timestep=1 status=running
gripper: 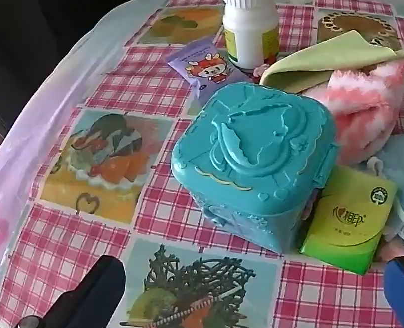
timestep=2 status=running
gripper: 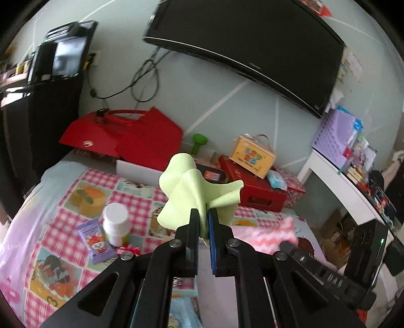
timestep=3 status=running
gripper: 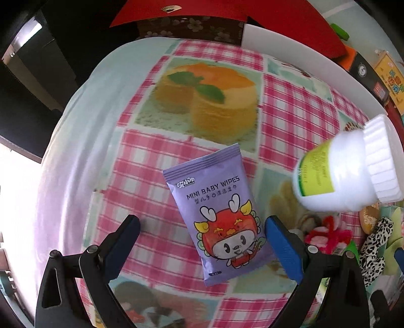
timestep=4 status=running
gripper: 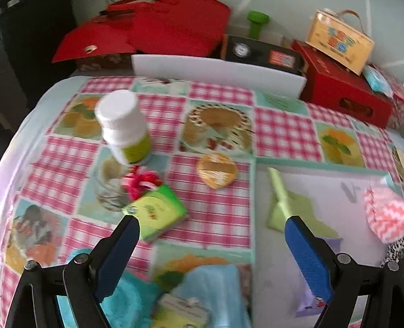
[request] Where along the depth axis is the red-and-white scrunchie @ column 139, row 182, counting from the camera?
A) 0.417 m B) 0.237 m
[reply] B)
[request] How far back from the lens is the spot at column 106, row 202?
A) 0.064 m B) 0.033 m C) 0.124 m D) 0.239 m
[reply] D)
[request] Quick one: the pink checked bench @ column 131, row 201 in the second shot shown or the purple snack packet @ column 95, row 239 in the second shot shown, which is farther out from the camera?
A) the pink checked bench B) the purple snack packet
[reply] A)
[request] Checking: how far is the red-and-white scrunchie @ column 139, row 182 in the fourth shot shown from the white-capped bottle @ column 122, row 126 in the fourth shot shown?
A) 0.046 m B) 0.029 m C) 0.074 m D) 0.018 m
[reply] C)
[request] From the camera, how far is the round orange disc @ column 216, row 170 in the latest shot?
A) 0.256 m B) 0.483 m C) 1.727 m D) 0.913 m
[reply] A)
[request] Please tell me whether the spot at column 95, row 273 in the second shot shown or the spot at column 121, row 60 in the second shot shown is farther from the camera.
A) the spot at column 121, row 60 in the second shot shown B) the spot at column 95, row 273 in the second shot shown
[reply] A)
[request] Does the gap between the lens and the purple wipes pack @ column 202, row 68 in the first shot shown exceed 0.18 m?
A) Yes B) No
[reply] A)
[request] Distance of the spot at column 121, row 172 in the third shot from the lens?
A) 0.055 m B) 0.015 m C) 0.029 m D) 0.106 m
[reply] D)
